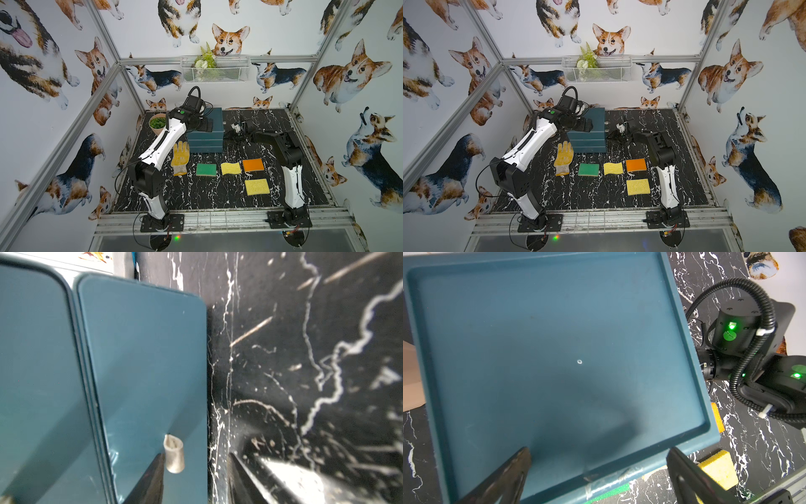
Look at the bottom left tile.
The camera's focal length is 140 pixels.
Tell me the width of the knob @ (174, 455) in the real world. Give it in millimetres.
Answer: approximately 11 mm
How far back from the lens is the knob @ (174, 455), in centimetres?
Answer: approximately 8.6 cm
